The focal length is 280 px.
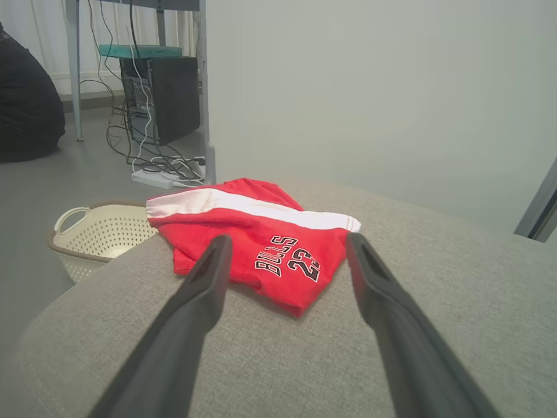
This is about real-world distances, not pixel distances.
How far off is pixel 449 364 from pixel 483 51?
722 millimetres

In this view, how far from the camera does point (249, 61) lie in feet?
2.798

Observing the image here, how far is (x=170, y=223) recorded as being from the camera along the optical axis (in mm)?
353

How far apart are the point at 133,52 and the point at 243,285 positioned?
1.485 m

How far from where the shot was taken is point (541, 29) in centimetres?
49.1

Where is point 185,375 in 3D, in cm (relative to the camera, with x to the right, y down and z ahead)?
(-2.1, 3.9, 6.4)

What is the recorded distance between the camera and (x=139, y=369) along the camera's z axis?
0.057 meters

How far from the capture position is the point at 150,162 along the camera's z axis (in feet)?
4.953

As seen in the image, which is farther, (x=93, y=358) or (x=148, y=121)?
(x=148, y=121)

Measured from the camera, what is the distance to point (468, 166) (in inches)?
25.27

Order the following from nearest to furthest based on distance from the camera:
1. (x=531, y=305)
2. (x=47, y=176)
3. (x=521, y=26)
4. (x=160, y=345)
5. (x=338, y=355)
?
(x=160, y=345) < (x=338, y=355) < (x=531, y=305) < (x=521, y=26) < (x=47, y=176)

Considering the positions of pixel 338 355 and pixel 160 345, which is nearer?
pixel 160 345

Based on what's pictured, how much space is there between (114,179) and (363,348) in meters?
1.434

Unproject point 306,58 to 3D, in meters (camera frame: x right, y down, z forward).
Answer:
(0.074, -0.396, 0.758)

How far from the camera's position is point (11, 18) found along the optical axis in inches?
72.48

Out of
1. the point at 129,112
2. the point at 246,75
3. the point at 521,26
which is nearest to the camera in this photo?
the point at 521,26

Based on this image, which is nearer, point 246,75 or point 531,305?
point 531,305

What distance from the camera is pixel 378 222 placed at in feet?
1.258

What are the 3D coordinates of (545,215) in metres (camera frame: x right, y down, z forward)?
(0.614, 0.013, 0.600)

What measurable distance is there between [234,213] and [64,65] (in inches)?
104.18

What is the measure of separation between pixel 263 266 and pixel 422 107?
1.987ft

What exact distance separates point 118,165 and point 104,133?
21.72 inches

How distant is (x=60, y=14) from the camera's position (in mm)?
2038
